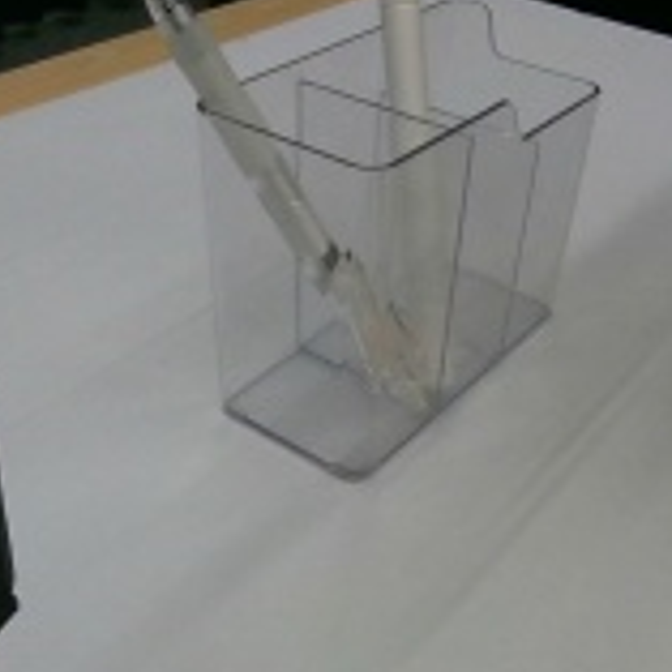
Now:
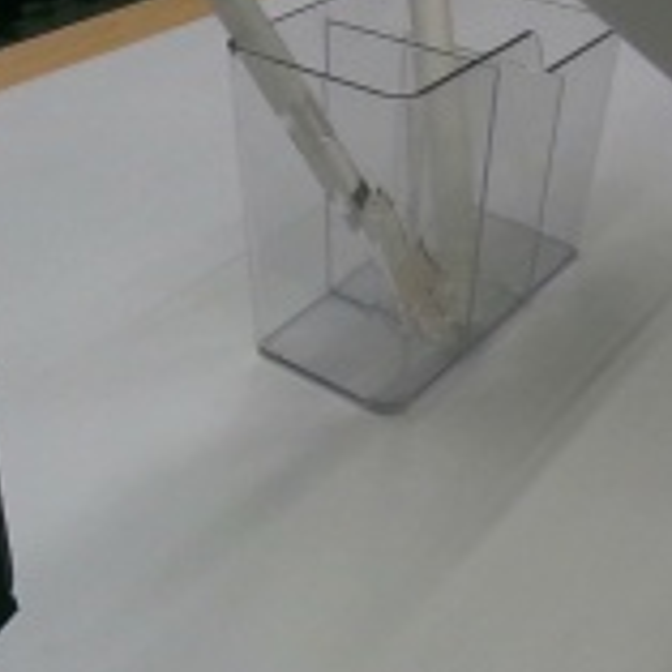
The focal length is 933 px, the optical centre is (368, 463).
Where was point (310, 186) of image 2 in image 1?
[279, 247]
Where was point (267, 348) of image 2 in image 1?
[233, 408]
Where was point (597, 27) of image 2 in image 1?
[576, 91]
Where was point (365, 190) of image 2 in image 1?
[335, 253]
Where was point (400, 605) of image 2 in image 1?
out of view
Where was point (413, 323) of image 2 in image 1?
[382, 387]
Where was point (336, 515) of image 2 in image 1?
[299, 585]
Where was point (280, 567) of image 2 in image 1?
[240, 639]
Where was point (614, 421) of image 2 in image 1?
[584, 489]
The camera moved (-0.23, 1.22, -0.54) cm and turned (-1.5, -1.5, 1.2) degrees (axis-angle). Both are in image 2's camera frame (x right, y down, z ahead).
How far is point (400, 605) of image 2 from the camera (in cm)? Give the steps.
Match in image 1: out of view, so can't triangulate
Depth by eye ~ 23.9 cm
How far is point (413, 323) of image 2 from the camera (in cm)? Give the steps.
Match in image 1: (382, 387)
Lens distortion: small
Without the rotation = (382, 387) rotated by (1.5, 1.5, -1.2) degrees = (405, 362)
Parallax in y = 362 - 323 = 39 px
Pixels from centre = 362 - 463 = -101 px
Depth = (focal length * move down - pixels from centre * move ahead) / parallax = (933 * 1.22 - (-101) * (-0.54)) / 39 = (1138.26 - 54.54) / 39 = 1083.72 / 39 = 27.8 cm
